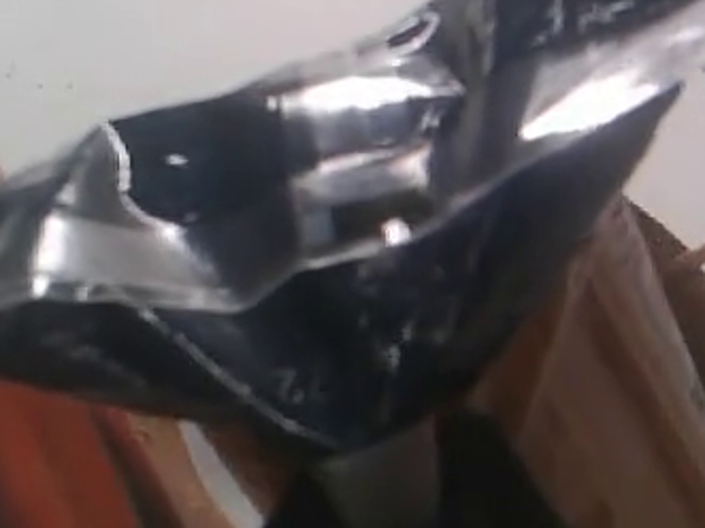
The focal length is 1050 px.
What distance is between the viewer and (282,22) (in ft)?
1.947

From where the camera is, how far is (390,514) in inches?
3.78

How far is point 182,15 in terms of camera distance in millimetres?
573

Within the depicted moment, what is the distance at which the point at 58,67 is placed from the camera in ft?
1.750

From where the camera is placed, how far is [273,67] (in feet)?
1.886

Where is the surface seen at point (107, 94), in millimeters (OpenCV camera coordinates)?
(-124, -86, 534)

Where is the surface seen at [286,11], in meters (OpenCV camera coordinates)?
(-0.038, -0.145, 0.598)

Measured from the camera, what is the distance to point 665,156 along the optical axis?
636 millimetres

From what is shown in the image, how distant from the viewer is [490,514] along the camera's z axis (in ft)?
0.305

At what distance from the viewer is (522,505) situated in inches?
3.80

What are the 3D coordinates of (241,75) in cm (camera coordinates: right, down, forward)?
(-6.0, -10.2, 56.6)

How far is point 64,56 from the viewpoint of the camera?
537mm
